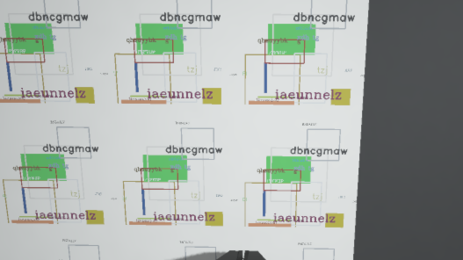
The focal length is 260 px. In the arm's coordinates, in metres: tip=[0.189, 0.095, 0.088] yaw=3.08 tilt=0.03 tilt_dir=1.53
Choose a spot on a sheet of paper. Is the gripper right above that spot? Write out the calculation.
Sheet of paper: pixel (163, 131)
Spot straight below the gripper: (245, 244)
Error right in the image ≈ -0.042 m
Error up in the image ≈ 0.064 m
Image right, in the arm's axes = (cos(yaw), sin(yaw)) = (cos(3.08), sin(3.08)) = (-0.998, 0.062)
Image up, in the arm's axes = (-sin(yaw), cos(yaw)) = (-0.062, -0.998)
Move = error right * image right + error up * image up = -0.042 * (-0.998, 0.062) + 0.064 * (-0.062, -0.998) = (0.038, -0.066) m
Target = tip + move = (0.189, 0.095) + (0.038, -0.066) = (0.227, 0.029) m
Distance to move = sqrt(0.038^2 + (-0.066)^2) = 0.076 m
Lined up (within 0.02 m)? 0.076 >= 0.02, so no
